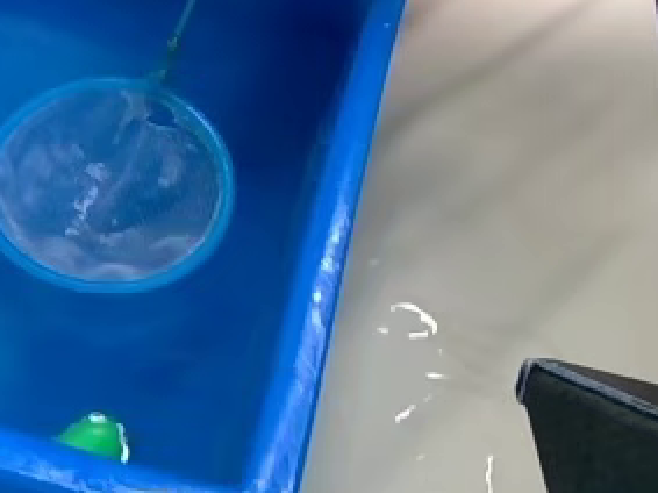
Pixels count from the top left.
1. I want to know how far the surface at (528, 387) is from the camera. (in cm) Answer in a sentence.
It's roughly 10.7 cm from the lens.
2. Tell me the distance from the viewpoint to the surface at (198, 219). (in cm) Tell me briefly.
28.0 cm.
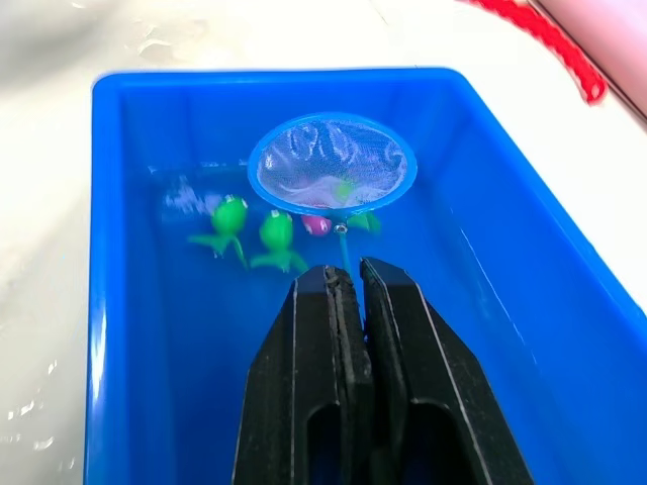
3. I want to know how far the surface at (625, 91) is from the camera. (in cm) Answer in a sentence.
It's roughly 42.3 cm from the lens.
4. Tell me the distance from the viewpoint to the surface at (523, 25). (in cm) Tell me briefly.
48.9 cm.
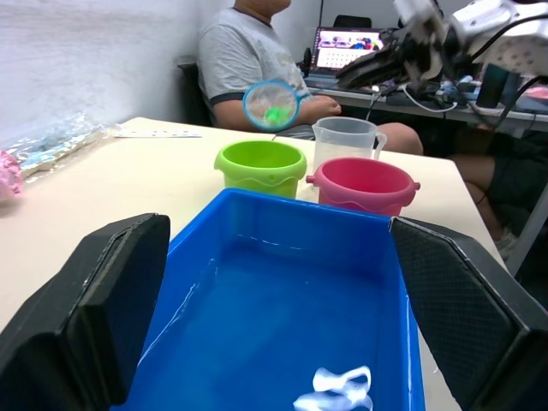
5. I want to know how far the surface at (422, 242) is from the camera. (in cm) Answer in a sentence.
It's roughly 8.1 cm from the lens.
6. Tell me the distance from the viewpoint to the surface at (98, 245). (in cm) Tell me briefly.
6.8 cm.
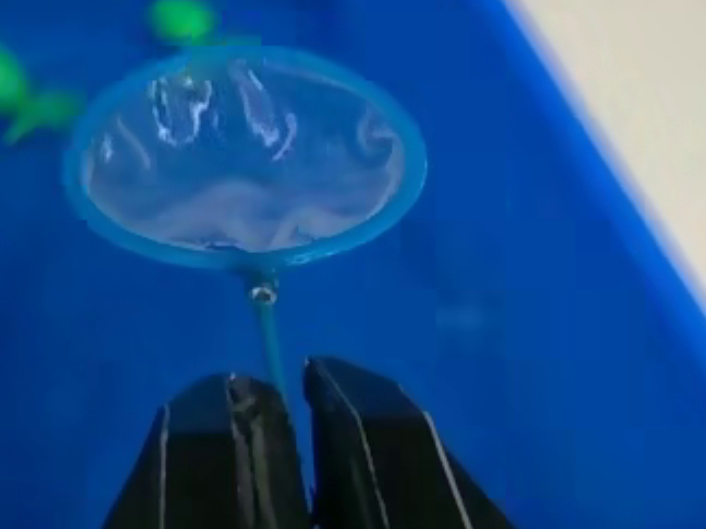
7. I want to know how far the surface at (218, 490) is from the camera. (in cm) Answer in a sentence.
It's roughly 6.6 cm from the lens.
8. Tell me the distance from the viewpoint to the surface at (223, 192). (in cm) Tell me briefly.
19.4 cm.
